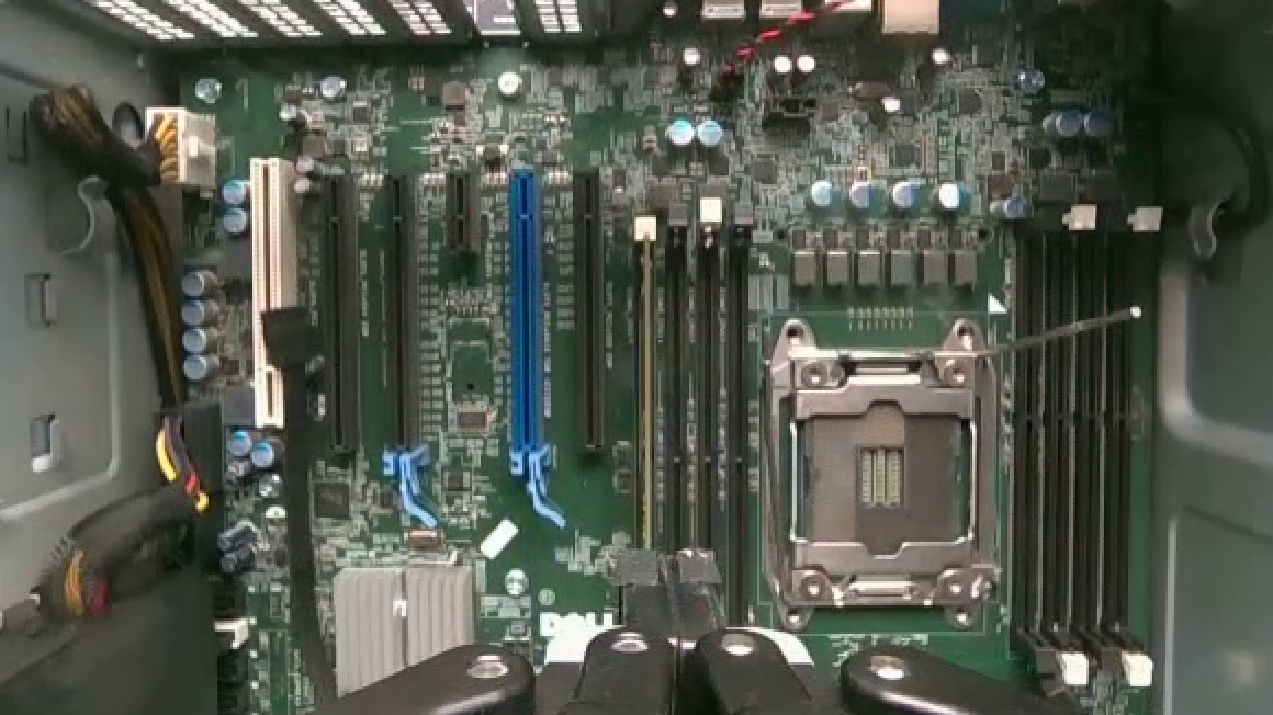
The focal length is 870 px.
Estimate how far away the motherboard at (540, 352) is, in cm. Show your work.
Actual size ≈ 31.7 cm
Opposite edges: (188, 354), (1152, 349)
Size in the image = √((1152 − 188)² + (354 − 349)²) = 964 px
Depth = focal length × actual size ÷ size in the image = 870 × 31.7 ÷ 964 = 28.6 cm
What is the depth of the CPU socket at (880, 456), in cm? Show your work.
Actual size ≈ 8.4 cm
Opposite edges: (880, 349), (880, 606)
Size in the image = 606 − 349 = 257 px
Depth = focal length × actual size ÷ size in the image = 870 × 8.4 ÷ 257 = 28.4 cm
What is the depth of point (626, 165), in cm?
28.4
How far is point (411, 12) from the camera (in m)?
0.249
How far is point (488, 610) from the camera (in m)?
0.289
